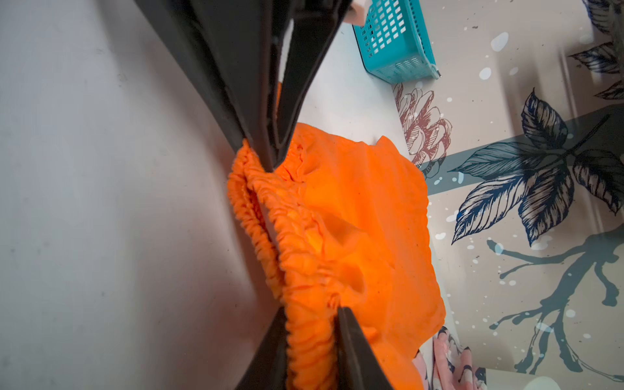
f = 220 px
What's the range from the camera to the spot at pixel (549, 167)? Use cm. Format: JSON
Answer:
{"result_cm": 49.2}
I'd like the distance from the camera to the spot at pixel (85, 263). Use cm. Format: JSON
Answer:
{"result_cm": 9.3}
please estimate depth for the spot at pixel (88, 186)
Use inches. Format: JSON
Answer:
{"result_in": 3.8}
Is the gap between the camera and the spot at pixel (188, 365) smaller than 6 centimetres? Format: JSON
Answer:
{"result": false}
